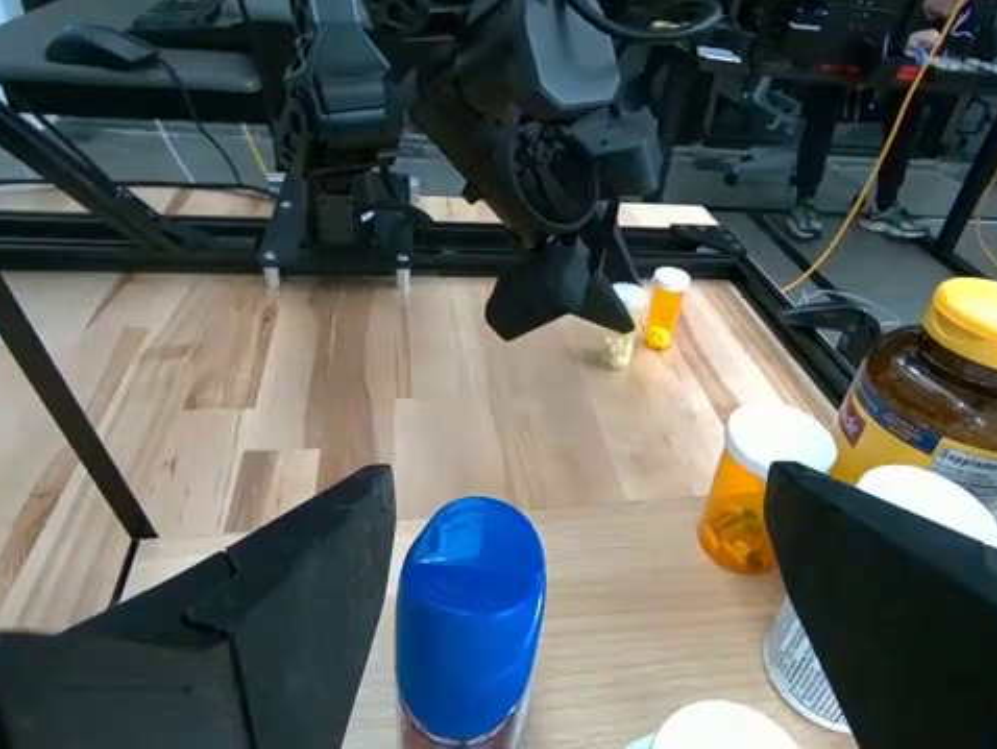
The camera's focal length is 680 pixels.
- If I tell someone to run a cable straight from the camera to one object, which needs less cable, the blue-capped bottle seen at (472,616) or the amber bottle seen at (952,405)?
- the blue-capped bottle
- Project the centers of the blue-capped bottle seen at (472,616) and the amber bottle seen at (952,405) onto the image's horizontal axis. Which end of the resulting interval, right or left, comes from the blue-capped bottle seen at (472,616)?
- left
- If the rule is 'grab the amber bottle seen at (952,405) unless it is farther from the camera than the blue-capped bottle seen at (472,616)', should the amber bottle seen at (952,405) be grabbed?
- no
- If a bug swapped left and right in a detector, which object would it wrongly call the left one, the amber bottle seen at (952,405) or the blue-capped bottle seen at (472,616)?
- the amber bottle
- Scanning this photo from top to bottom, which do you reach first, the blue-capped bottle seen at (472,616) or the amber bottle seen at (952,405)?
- the amber bottle
